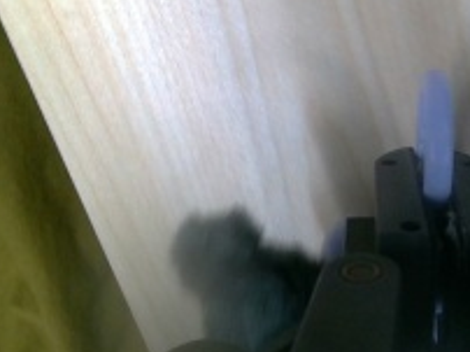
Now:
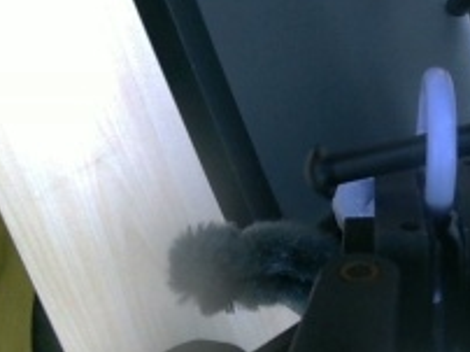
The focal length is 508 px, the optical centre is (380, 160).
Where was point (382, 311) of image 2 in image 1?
on the gripper
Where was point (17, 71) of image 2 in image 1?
[191, 53]
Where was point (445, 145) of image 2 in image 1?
moved
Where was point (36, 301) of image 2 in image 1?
out of view
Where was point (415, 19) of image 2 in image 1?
out of view
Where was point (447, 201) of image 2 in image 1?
on the gripper
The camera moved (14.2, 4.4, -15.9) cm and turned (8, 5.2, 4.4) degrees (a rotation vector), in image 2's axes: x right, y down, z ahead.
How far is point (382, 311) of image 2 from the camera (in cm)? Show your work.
In image 1: it moves with the camera, so can't triangulate
Depth by eye ≈ 6.3 cm
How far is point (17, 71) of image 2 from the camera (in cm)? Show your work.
In image 1: (191, 53)
Lens distortion: small
With the camera's turn undone = (191, 53) rotated by (-8, -5.2, -4.4) degrees = (135, 139)
Parallax in x = 135 - 17 = 118 px
Pixels from centre = 135 - 380 = -245 px
Depth = (focal length * move right - pixels from centre * move ahead) / parallax = (508 * 14.2 - (-245) * (-15.9)) / 118 = (7213.6 - 3895.5) / 118 = 3318.1 / 118 = 28.1 cm
